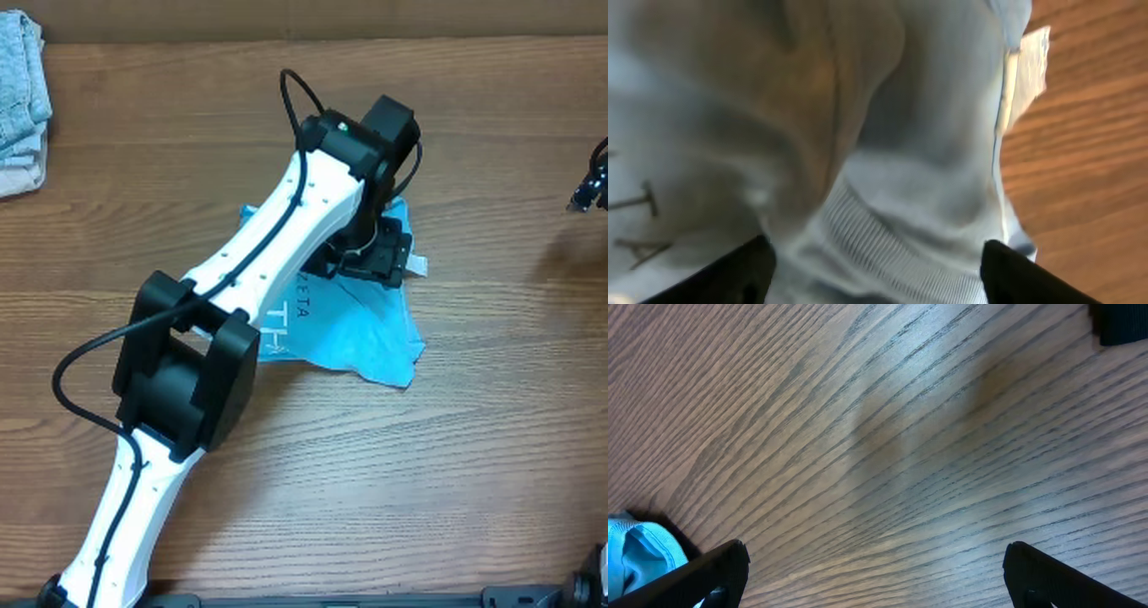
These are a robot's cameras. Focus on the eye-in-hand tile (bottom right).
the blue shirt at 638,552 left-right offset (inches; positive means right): -8.3
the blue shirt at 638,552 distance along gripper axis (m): 0.109
